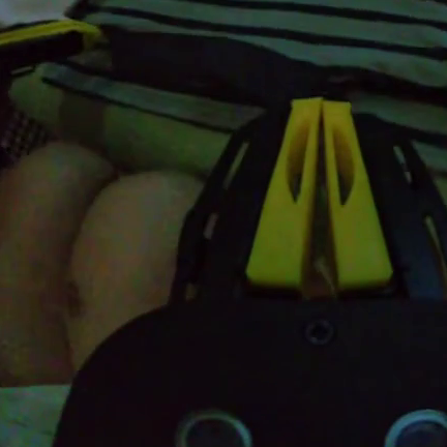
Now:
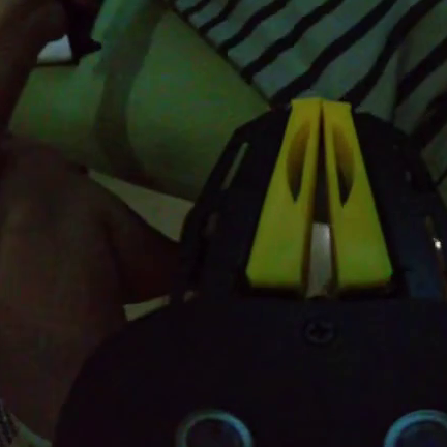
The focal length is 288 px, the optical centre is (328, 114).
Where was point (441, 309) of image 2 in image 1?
on the gripper
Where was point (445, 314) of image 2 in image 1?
on the gripper
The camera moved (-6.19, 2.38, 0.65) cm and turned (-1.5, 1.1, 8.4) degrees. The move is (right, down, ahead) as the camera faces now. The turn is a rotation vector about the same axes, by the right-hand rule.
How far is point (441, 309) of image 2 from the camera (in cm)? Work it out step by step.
Match in image 1: it moves with the camera, so can't triangulate
Depth by eye: about 4.8 cm
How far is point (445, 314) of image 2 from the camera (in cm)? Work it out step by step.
Match in image 1: it moves with the camera, so can't triangulate
Depth by eye: about 4.7 cm
